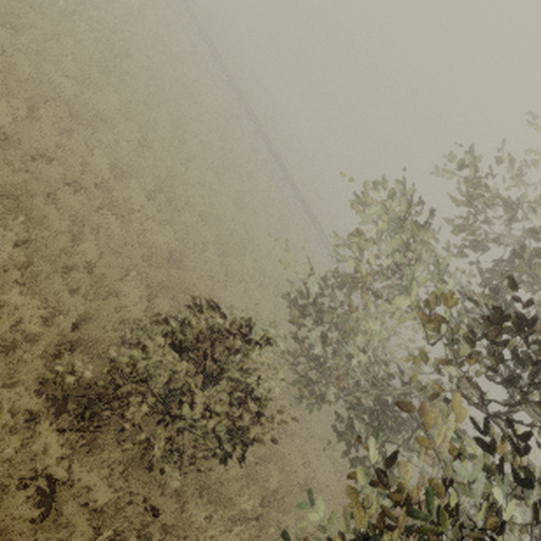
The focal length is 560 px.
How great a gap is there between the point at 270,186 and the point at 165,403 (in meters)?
23.2

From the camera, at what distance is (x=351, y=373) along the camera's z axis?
10.9 m

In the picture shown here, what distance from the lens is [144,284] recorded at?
11696 millimetres

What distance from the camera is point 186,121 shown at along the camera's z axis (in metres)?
20.3

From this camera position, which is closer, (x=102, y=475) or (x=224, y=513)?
(x=102, y=475)

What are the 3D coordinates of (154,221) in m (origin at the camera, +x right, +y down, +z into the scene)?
(-2.58, -1.23, 13.77)

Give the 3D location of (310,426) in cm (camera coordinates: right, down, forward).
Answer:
(118, 403, 1539)

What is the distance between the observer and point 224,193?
2068 centimetres

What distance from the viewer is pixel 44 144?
11098mm

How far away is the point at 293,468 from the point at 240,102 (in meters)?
24.3

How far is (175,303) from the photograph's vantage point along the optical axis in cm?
1234

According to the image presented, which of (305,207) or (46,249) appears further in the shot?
(305,207)

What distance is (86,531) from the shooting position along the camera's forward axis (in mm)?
6814

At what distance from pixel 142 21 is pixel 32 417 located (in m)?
19.7

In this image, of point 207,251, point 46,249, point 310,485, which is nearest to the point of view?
point 46,249

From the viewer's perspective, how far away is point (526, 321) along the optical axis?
474cm

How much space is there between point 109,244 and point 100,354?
7.75 feet

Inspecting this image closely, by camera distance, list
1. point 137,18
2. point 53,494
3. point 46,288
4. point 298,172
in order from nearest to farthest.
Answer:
1. point 53,494
2. point 46,288
3. point 137,18
4. point 298,172

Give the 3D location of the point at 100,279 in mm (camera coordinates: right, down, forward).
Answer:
(-2758, 71, 10240)

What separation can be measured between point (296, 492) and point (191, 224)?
7.00m
